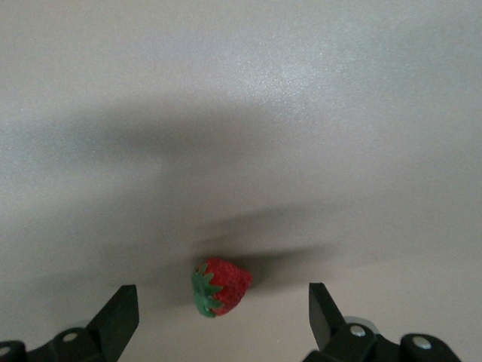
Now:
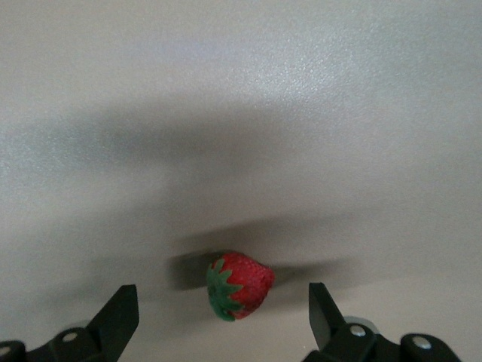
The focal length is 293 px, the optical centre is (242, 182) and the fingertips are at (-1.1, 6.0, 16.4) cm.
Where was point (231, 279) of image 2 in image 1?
[213, 281]
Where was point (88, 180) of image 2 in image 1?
[89, 172]
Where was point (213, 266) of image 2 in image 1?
[198, 269]
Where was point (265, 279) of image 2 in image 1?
[243, 281]
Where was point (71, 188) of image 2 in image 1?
[71, 181]
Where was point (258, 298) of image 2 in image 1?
[236, 297]
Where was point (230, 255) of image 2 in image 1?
[213, 260]
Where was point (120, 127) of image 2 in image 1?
[119, 125]
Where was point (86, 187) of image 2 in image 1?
[85, 181]
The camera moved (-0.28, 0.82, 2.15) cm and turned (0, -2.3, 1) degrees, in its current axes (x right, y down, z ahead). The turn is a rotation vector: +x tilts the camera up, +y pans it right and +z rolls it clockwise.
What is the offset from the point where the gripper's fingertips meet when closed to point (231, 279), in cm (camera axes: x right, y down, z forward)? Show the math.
Same point in image 1: (213, 281)
Lens distortion: small
With the camera's turn undone = (213, 281) rotated by (0, 2.3, -1) degrees = (227, 281)
Parallax in x = 227 - 231 = -4 px, too small to triangulate
Depth: about 13.9 cm
Right of the camera = (x - centre x) * depth / focal length = (231 - 242) * 13.9 / 293 = -0.5 cm
Down from the camera = (y - centre y) * depth / focal length = (279 - 182) * 13.9 / 293 = 4.6 cm
Offset = (right, down, depth) - fingertips = (-0.5, 4.6, 13.9) - (-1.1, 6.0, 16.4) = (0.6, -1.4, -2.5) cm
Between the fingers? maybe
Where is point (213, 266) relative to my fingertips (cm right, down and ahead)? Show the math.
Same point in image 1: (198, 269)
Lens distortion: small
With the camera's turn undone = (198, 269) rotated by (0, 2.3, -1) degrees = (211, 269)
Parallax in y = 269 - 266 = 3 px, too small to triangulate
Depth: about 14.8 cm
Right of the camera = (x - centre x) * depth / focal length = (213 - 242) * 14.8 / 293 = -1.5 cm
Down from the camera = (y - centre y) * depth / focal length = (266 - 182) * 14.8 / 293 = 4.2 cm
Offset = (right, down, depth) - fingertips = (-1.5, 4.2, 14.8) - (-1.1, 6.0, 16.4) = (-0.4, -1.8, -1.6) cm
Between the fingers? no
